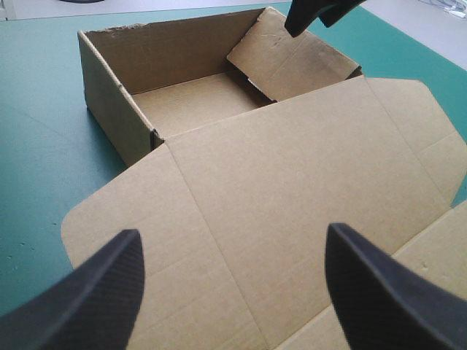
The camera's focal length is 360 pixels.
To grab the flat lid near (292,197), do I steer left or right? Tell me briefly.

From what I can see, right.

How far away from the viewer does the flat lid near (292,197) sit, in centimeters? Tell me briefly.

Roughly 31.9cm.

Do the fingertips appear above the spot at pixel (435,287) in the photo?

Yes.

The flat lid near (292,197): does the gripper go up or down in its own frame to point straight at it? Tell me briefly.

Move down.

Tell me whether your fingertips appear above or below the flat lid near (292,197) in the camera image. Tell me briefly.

In the camera image, the fingertips are below the flat lid near (292,197).

